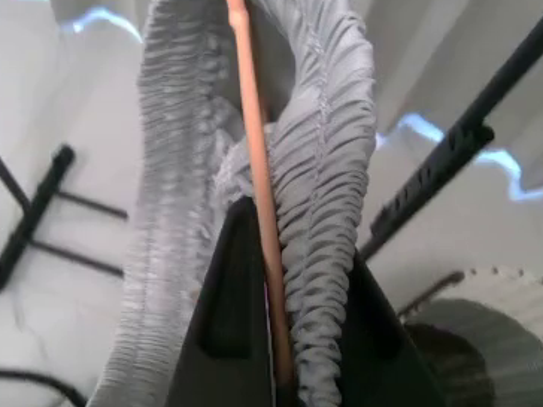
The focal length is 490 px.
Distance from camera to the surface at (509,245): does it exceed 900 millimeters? yep
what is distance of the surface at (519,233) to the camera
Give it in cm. ~134.2 centimeters
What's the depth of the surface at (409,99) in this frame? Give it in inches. ~52.6 inches
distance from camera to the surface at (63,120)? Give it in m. ~1.259 meters
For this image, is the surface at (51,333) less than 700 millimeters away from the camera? nope
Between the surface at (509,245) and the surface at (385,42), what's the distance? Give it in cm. ~62.8 centimeters
